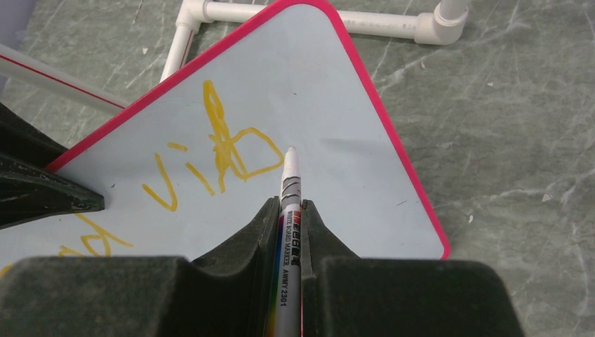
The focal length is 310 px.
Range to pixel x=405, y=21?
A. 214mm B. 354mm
B.
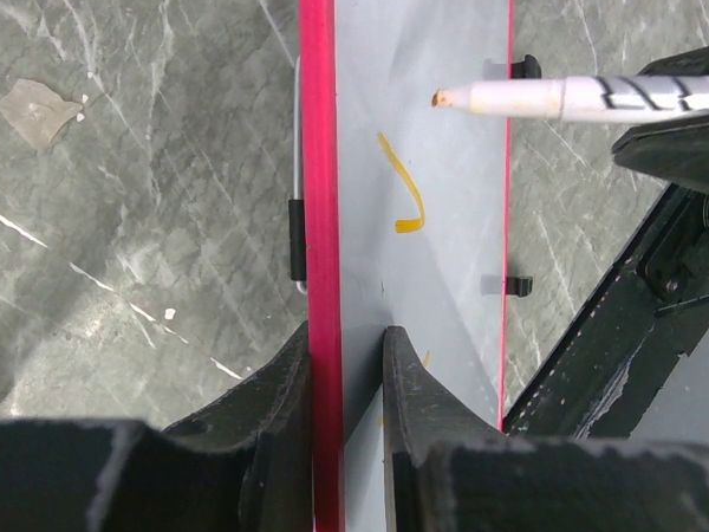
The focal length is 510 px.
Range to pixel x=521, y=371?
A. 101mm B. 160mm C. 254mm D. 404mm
D.
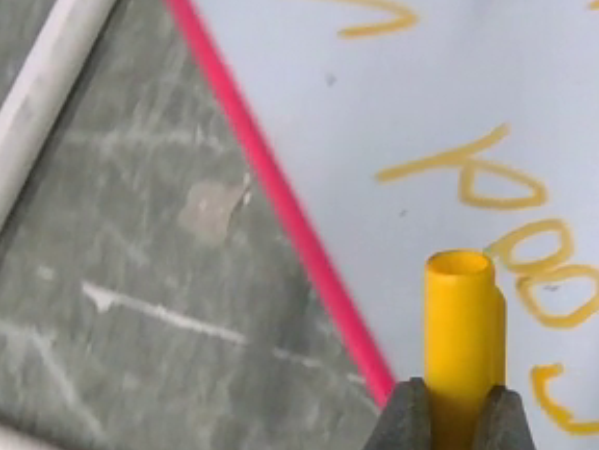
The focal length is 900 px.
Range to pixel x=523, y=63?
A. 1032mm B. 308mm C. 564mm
B.
